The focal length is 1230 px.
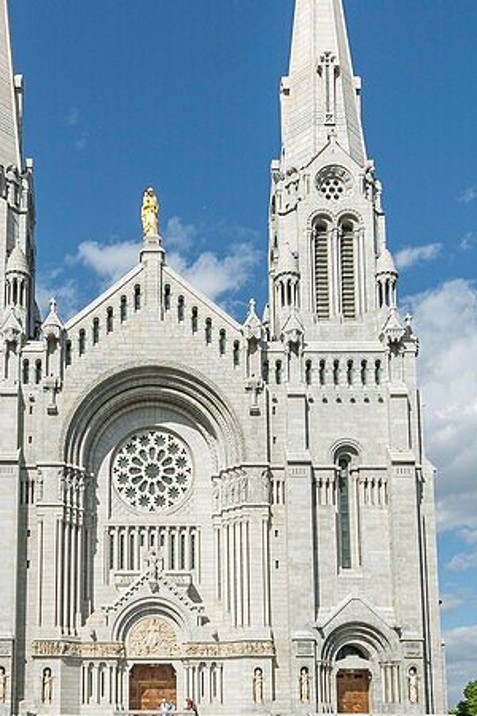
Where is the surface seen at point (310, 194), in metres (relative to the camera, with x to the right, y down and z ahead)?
(3.38, -7.74, 58.35)

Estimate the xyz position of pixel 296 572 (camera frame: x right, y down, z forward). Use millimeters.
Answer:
(2424, 9080, 52096)

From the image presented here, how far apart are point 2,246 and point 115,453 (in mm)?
10982

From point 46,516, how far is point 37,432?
12.6 feet

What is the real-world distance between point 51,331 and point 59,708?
1654 cm

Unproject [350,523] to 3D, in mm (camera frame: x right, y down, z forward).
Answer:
(4893, 7274, 54322)

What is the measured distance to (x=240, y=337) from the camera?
56367 millimetres

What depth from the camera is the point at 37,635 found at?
1986 inches

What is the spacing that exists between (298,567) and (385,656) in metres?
5.17

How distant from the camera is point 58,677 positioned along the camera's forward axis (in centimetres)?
4935

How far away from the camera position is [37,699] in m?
49.3

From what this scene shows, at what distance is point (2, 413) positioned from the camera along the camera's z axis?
174 feet

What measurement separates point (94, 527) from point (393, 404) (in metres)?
14.5

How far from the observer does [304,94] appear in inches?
2450

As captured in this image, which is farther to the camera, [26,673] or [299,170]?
[299,170]

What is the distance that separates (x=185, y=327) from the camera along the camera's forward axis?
56.4m

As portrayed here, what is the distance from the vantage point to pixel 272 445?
55.0 m

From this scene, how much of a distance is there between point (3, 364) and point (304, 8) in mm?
25061

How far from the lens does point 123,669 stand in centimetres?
5082
